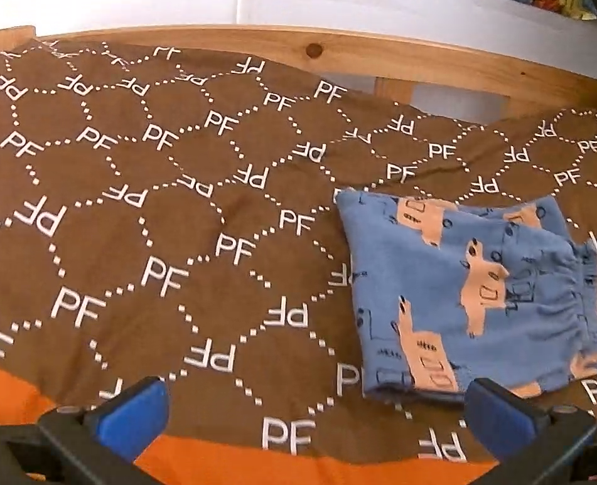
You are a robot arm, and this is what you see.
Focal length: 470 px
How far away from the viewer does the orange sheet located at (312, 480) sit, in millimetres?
237 mm
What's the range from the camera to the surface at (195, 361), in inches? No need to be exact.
12 in
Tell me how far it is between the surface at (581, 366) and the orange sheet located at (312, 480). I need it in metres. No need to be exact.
0.22 m
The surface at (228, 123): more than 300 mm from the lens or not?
yes
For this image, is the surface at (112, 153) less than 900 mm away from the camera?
yes
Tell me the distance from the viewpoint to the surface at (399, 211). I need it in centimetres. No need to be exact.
39 cm
